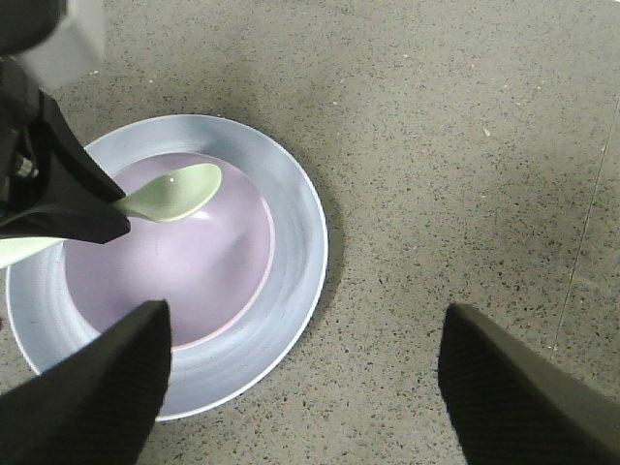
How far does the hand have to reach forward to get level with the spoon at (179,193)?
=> 15.7 cm
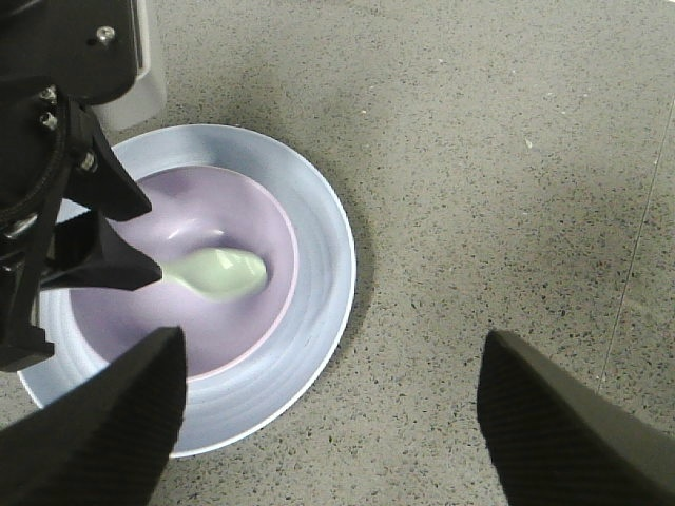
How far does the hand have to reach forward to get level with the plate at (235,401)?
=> 15.4 cm
